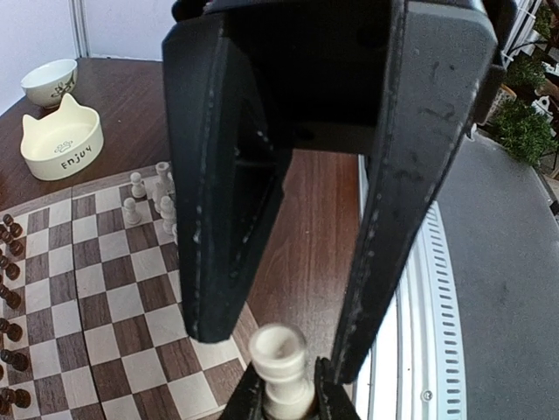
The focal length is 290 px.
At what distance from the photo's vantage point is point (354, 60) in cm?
6.9

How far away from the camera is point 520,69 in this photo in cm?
49.1

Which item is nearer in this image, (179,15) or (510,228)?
(179,15)

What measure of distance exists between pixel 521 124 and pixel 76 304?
2.885 ft

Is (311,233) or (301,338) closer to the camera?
(301,338)

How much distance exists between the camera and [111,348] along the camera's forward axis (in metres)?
0.190

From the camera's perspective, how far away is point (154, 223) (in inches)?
10.76

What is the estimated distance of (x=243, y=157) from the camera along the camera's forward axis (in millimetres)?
99

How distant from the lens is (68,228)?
0.807 ft

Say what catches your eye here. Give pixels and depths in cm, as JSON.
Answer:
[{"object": "cream cat-eared bowl", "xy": [61, 145], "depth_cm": 33.7}, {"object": "board", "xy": [105, 289], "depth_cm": 22.0}]

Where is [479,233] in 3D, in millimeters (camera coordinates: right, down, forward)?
(294, 21, 384)

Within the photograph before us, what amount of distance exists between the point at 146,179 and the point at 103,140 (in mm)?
146

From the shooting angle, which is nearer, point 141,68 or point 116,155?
point 116,155

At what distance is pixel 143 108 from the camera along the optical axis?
0.436m

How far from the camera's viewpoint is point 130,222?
26.5 centimetres

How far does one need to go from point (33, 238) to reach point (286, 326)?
1.023 feet

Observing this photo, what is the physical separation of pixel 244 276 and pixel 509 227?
514 mm

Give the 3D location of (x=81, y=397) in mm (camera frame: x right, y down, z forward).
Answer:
(-158, 137, 159)
